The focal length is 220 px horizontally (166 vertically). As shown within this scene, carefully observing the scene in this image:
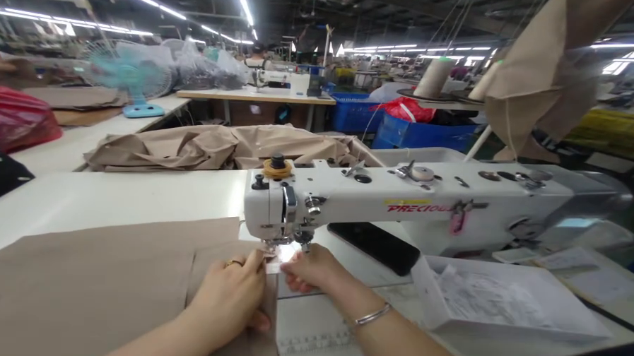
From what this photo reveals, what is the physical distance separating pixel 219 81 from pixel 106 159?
4.640 feet

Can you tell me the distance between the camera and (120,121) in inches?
38.00

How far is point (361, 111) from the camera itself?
183.6 centimetres

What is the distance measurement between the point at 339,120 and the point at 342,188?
176.2cm

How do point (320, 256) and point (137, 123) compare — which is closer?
point (320, 256)

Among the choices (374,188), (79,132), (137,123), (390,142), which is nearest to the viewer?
(374,188)

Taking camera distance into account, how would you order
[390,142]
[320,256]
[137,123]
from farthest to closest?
[390,142] > [137,123] > [320,256]

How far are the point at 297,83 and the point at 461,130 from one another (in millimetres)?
1305

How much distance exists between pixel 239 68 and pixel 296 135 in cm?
132.9

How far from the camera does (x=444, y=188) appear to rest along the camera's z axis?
0.297 m

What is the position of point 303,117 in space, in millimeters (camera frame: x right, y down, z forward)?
(-134, -779, 2044)

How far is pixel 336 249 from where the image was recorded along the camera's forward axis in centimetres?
42.2

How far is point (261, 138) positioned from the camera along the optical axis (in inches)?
30.04

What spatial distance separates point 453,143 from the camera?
5.224 feet

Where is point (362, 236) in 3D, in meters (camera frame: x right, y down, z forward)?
(0.161, 0.273, 0.850)

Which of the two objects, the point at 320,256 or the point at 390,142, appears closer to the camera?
the point at 320,256

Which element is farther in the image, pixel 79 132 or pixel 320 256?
pixel 79 132

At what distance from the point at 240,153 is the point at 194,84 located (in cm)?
127.5

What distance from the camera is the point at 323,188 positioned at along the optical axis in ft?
0.876

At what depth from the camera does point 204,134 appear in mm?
607

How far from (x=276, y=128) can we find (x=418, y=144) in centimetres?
119.2

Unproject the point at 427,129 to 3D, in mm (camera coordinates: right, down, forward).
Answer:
(755, -446, 1509)

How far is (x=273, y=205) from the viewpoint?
0.260 metres
